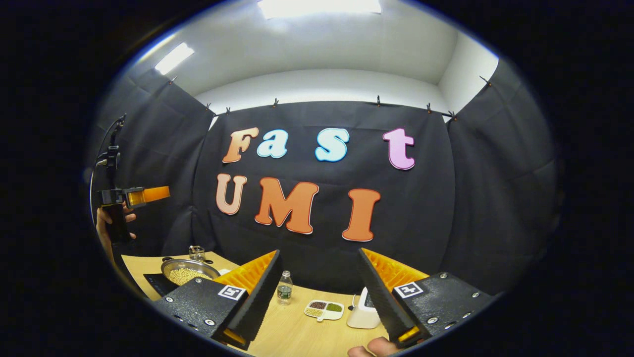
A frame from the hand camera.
Report the depth value at the point at (296, 274). Use a full sentence.
In this image, the depth of the point at (296, 274) is roughly 750 millimetres.
Judge whether the point at (357, 130) lies more than 400 millimetres away from the camera.
yes
Please tell me the depth of the point at (313, 91) as seen from the camera. Use a full sentence.
By my estimate, the point at (313, 91) is 1945 millimetres from the camera.
